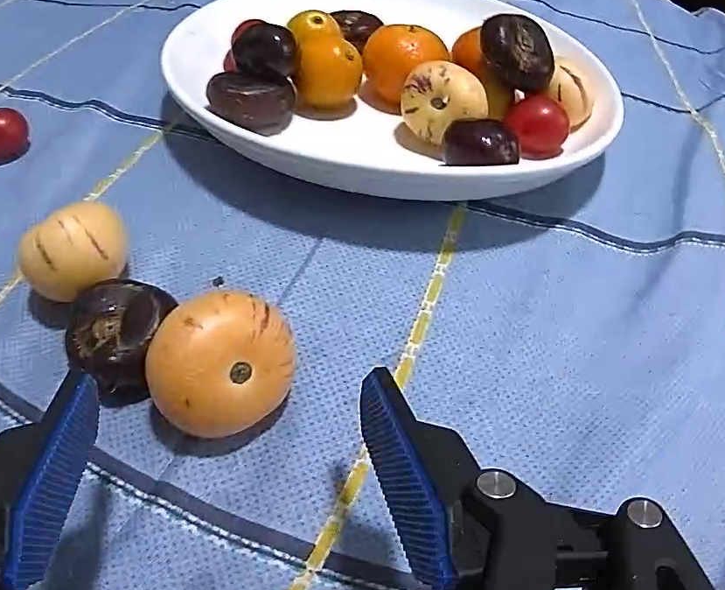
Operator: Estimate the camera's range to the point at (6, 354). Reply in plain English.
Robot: The point at (6, 354) has a depth from the camera of 6.5 in.
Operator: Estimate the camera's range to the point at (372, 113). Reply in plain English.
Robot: The point at (372, 113) has a depth from the camera of 10.6 in.
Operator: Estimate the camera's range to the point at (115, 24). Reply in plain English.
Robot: The point at (115, 24) has a depth from the camera of 14.4 in.
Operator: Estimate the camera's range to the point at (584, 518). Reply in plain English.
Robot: The point at (584, 518) has a depth from the camera of 3.2 in.
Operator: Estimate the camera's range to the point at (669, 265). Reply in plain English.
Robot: The point at (669, 265) has a depth from the camera of 8.4 in.
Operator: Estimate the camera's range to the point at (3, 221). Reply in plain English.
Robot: The point at (3, 221) has a depth from the camera of 8.2 in.
